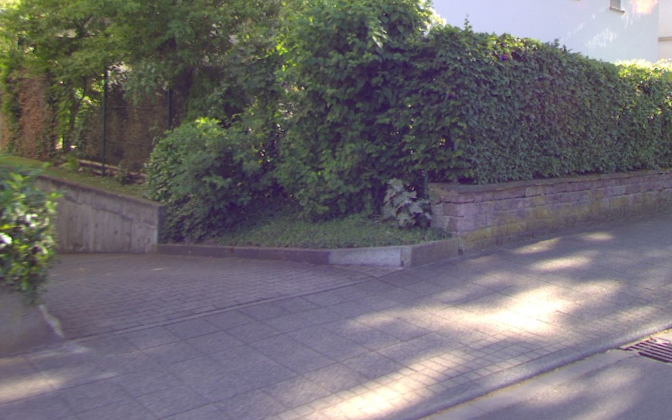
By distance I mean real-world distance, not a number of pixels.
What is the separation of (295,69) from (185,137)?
1.59 m

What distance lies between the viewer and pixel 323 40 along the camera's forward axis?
739 cm

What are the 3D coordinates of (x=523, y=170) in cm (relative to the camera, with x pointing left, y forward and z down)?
(-220, 766, -45)

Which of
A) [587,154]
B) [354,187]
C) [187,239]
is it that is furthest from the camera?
[187,239]

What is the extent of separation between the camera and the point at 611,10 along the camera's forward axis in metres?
18.4

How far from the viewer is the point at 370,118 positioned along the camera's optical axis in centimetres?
780

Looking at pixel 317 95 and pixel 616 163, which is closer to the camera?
pixel 317 95

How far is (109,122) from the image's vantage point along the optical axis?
13863mm

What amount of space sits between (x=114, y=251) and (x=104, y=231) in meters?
0.84

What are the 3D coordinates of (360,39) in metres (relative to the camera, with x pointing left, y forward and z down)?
(-0.25, 6.98, -1.75)

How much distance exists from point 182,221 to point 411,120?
373 cm

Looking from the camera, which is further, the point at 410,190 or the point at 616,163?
the point at 616,163

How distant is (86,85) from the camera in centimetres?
1666

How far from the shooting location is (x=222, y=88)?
33.2ft

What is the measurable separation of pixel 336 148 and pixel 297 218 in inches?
36.6

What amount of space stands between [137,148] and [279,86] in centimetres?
530

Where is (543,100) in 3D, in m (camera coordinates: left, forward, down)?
(-2.42, 7.49, -1.22)

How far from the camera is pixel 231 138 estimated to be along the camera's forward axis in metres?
8.52

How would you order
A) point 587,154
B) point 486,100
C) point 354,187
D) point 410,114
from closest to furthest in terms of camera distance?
point 486,100
point 410,114
point 354,187
point 587,154

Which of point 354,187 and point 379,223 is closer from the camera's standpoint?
point 379,223

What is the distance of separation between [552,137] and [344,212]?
104 inches

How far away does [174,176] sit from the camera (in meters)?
8.52

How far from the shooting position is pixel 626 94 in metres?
8.81
